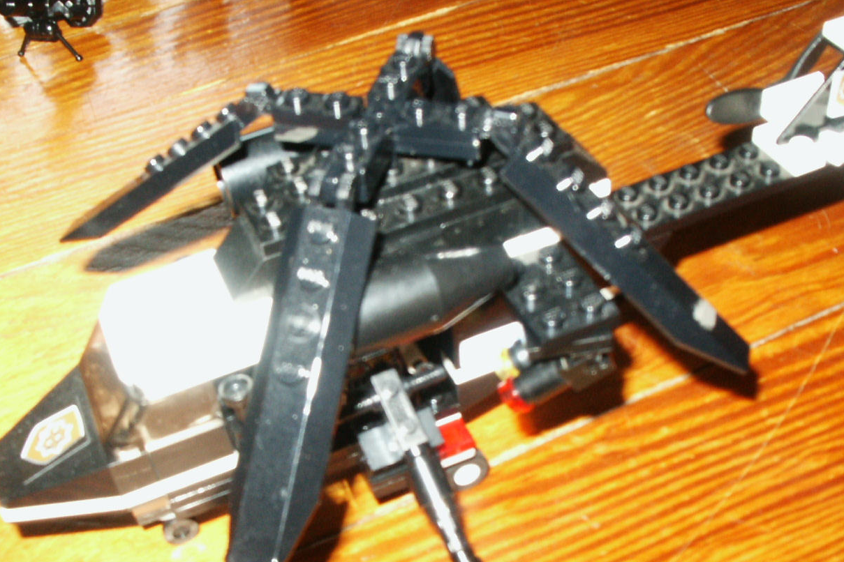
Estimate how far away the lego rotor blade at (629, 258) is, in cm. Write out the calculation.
Edges: (518, 156), (741, 372)
Real size ≈ 5.8 cm
Size in pixels = √((741 - 518)² + (372 - 156)²) = 310 px
Focal length ≈ 1130 px
Distance = focal length × real size / size in pixels = 1130 × 5.8 / 310 = 21.1 cm
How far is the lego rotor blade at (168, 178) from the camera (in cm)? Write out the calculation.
Edges: (63, 241), (252, 114)
Real size ≈ 4.8 cm
Size in pixels = √((252 - 63)² + (241 - 114)²) = 228 px
Distance = focal length × real size / size in pixels = 1130 × 4.8 / 228 = 23.8 cm
